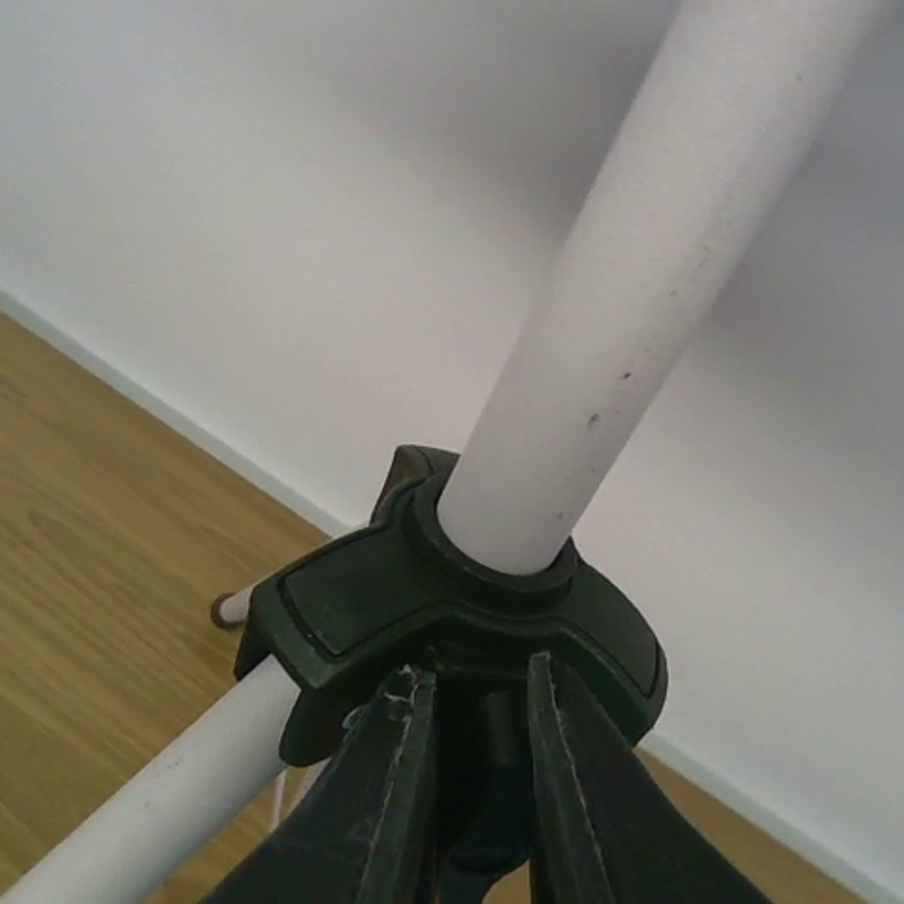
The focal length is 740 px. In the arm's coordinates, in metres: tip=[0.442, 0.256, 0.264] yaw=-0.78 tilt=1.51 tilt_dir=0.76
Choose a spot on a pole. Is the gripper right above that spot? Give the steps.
Pole: pixel (744, 80)
Where the gripper would land: (481, 708)
Error right in the picture: about -0.004 m
Error up in the picture: about 0.017 m
Picture right, in the arm's axes = (cos(yaw), sin(yaw)) = (cos(-0.78), sin(-0.78)) = (0.711, -0.703)
Picture up, in the arm's axes = (-sin(yaw), cos(yaw)) = (0.703, 0.711)
Move = error right * picture right + error up * picture up = -0.004 * (0.711, -0.703) + 0.017 * (0.703, 0.711) = (0.009, 0.015) m
Target = tip + move = (0.442, 0.256) + (0.009, 0.015) = (0.451, 0.271) m
Distance to move = sqrt(0.009^2 + 0.015^2) = 0.017 m
Lined up (within 0.02 m)? 0.017 < 0.02, so yes
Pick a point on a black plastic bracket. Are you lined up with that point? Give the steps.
Black plastic bracket: pixel (388, 597)
Where the gripper would land: (481, 708)
Error right in the picture: about -0.016 m
Error up in the picture: about 0.006 m
Picture right, in the arm's axes = (cos(yaw), sin(yaw)) = (cos(-0.78), sin(-0.78)) = (0.711, -0.703)
Picture up, in the arm's axes = (-sin(yaw), cos(yaw)) = (0.703, 0.711)
Move = error right * picture right + error up * picture up = -0.016 * (0.711, -0.703) + 0.006 * (0.703, 0.711) = (-0.007, 0.016) m
Target = tip + move = (0.442, 0.256) + (-0.007, 0.016) = (0.435, 0.272) m
Distance to move = sqrt((-0.007)^2 + 0.016^2) = 0.017 m
Lined up (within 0.02 m)? 0.017 < 0.02, so yes
